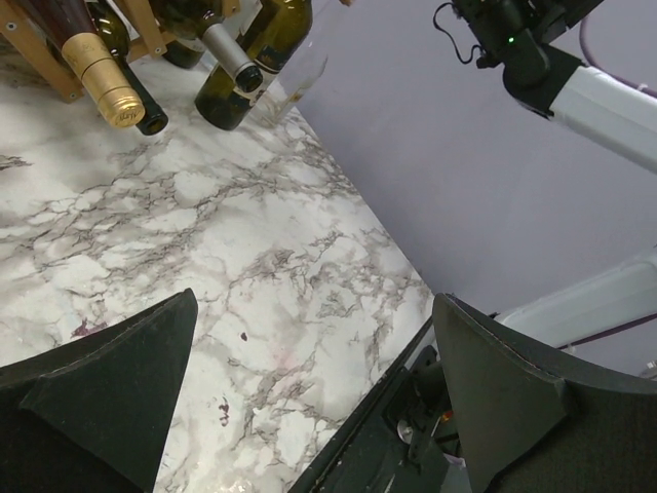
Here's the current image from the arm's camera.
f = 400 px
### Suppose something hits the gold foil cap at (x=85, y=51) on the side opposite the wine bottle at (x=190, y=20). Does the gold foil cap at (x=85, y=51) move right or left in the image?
Right

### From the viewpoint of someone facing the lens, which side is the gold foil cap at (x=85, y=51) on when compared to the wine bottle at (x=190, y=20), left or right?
Right

